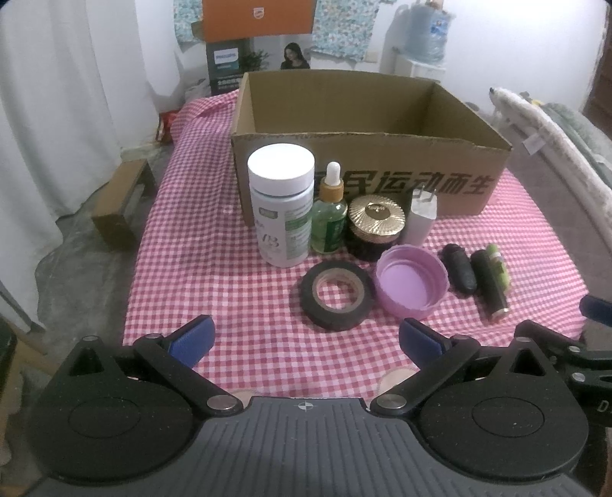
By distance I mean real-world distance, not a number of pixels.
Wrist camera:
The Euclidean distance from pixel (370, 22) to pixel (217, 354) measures 192.9 cm.
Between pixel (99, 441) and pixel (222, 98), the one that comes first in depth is pixel (99, 441).
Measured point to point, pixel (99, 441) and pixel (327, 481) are 4.5 cm apart.
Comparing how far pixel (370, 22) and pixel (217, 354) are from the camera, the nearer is pixel (217, 354).
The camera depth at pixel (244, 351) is 21.8 cm.
